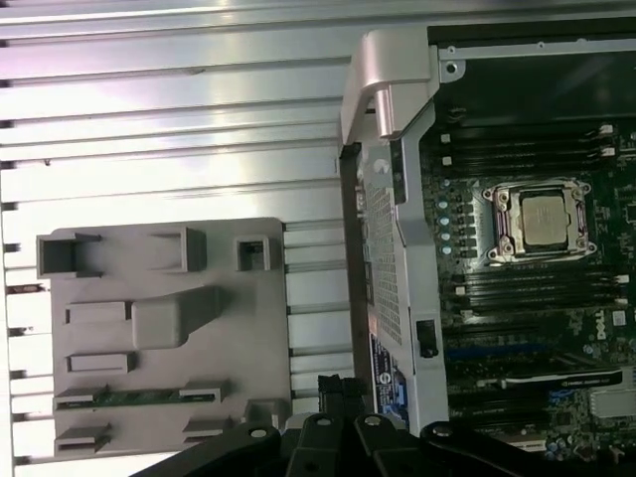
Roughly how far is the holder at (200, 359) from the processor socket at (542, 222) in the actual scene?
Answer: approx. 337mm
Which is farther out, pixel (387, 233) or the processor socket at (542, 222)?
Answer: the processor socket at (542, 222)
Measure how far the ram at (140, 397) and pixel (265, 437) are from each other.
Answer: approx. 294mm
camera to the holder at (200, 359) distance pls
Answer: approx. 363mm
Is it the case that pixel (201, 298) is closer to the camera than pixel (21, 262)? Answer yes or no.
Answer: yes
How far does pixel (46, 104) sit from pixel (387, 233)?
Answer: approx. 355mm
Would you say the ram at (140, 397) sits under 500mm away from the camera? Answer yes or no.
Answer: yes
